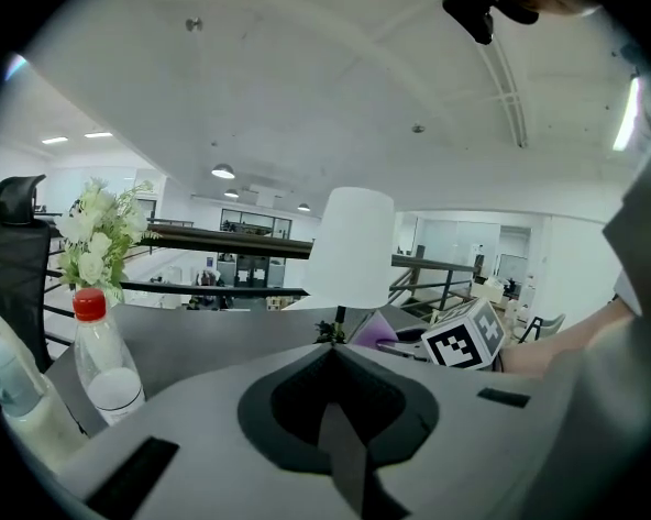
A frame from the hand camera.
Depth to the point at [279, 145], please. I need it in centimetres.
369 cm
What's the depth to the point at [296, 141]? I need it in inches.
138 in
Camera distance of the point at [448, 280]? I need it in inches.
63 in
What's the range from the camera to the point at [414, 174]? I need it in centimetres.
340 cm
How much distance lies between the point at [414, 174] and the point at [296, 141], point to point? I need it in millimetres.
2962 mm
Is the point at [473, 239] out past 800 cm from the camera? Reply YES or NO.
NO
